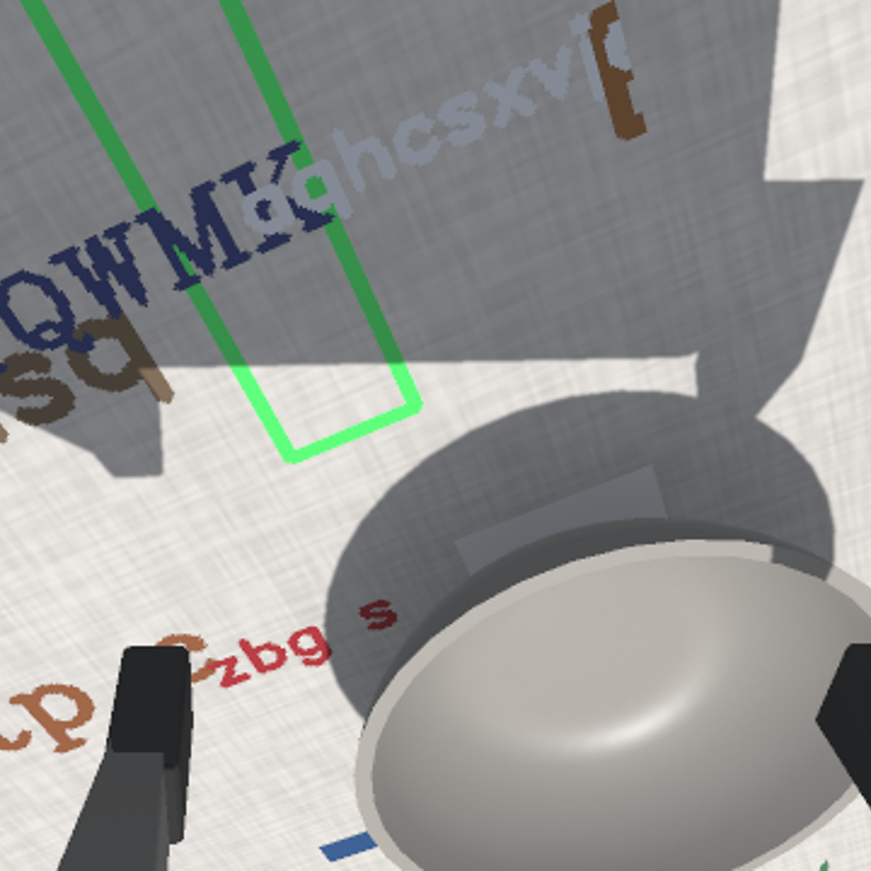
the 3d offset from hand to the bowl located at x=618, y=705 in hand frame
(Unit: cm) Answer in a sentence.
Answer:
Measured from the fingertips in the gripper frame, the bowl located at x=618, y=705 lies 3.7 centimetres right, 5.2 centimetres down and 4.3 centimetres forward.
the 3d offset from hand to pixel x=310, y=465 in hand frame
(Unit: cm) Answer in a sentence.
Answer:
Measured from the fingertips in the gripper frame, pixel x=310, y=465 lies 2.6 centimetres left, 0.7 centimetres up and 4.3 centimetres forward.
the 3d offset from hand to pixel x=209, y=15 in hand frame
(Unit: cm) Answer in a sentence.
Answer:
Measured from the fingertips in the gripper frame, pixel x=209, y=15 lies 3.9 centimetres left, 7.8 centimetres up and 4.1 centimetres forward.
